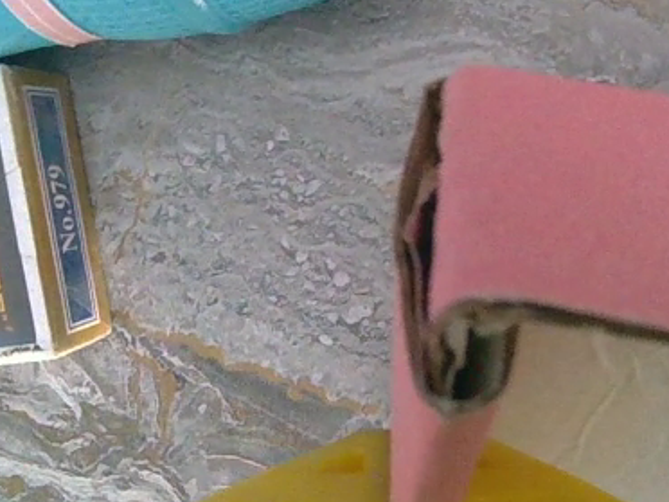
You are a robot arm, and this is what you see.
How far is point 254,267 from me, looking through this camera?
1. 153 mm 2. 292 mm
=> 1
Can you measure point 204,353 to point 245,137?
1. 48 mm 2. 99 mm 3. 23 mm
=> 1
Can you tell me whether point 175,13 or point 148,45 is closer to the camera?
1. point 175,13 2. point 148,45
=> 1
